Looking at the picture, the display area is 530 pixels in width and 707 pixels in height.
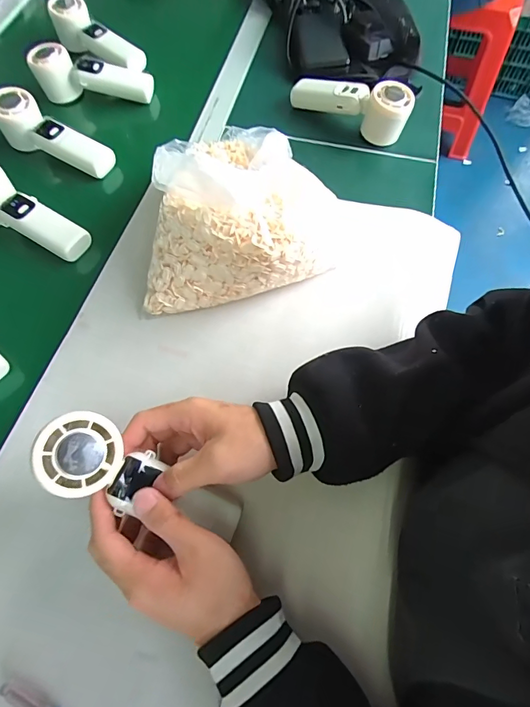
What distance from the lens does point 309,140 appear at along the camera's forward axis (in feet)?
1.810

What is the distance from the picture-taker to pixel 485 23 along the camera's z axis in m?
1.182

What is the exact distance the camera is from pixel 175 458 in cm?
34.0

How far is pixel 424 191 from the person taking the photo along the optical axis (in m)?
0.546

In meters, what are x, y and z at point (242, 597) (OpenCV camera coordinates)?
(-0.015, 0.165, 0.268)

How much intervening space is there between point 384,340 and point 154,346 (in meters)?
0.242

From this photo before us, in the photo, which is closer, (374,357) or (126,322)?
(374,357)

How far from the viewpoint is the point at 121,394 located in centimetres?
39.1

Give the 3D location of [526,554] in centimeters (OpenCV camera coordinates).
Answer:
(11.7, 9.0, 17.8)

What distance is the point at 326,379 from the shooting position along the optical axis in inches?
12.18

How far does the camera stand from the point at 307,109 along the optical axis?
57.1 cm

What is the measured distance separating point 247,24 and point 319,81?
0.781 ft

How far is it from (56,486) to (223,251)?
0.235 m

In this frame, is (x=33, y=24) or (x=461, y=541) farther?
(x=33, y=24)

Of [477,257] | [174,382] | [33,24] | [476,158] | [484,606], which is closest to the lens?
[484,606]

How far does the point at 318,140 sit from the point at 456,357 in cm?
39.4

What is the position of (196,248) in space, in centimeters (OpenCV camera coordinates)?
(-6.6, -10.1, 38.2)

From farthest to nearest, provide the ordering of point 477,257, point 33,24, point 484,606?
point 477,257
point 33,24
point 484,606

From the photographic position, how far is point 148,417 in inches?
12.08

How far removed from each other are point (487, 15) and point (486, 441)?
1.452m

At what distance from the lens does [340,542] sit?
12.82 inches

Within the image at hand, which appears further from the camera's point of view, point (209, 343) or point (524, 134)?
point (524, 134)

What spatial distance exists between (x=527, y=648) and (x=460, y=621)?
0.044 metres
